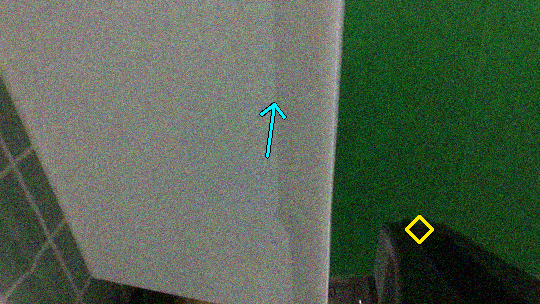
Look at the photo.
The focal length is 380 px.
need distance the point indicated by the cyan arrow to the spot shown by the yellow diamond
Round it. Approx. 6 cm
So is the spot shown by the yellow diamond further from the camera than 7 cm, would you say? Yes
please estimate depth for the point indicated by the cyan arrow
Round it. Approx. 14 cm
